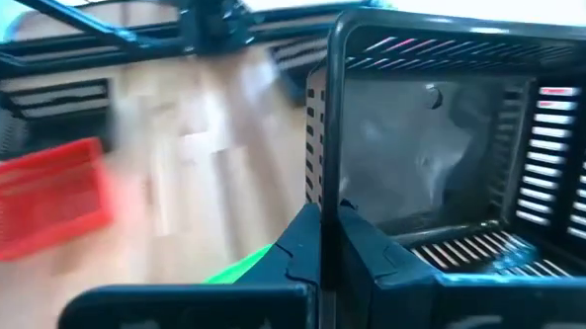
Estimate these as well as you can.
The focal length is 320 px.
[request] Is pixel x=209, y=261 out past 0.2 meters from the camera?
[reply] yep
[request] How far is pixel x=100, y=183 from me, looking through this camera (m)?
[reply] 0.407
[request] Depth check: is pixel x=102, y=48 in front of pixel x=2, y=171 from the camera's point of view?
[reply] nope
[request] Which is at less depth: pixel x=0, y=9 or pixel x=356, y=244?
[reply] pixel x=356, y=244
